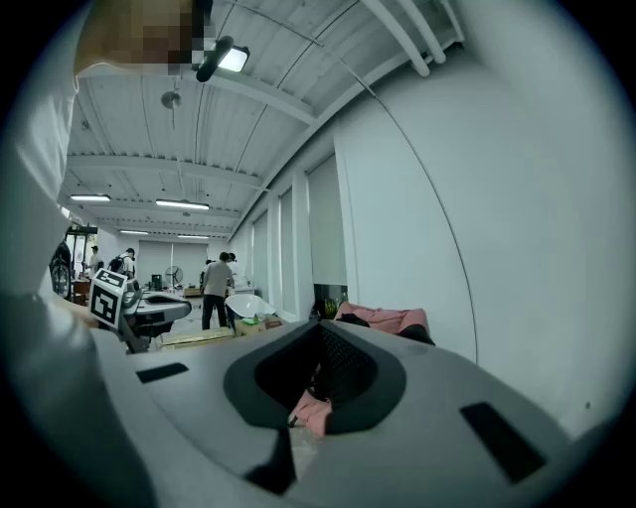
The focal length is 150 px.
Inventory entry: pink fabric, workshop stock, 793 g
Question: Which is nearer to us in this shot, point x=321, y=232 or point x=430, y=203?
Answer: Point x=430, y=203

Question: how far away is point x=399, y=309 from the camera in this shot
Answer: 0.91 m

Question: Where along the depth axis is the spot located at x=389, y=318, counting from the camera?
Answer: 0.89 m

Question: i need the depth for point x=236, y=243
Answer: 5.06 m

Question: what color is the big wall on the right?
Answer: white

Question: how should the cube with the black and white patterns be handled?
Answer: Avoid covering or smudging its printed faces so the patterns stay readable.

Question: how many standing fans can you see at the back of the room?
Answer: one fan

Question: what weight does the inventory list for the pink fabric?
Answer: The inventory lists it at 793 g.

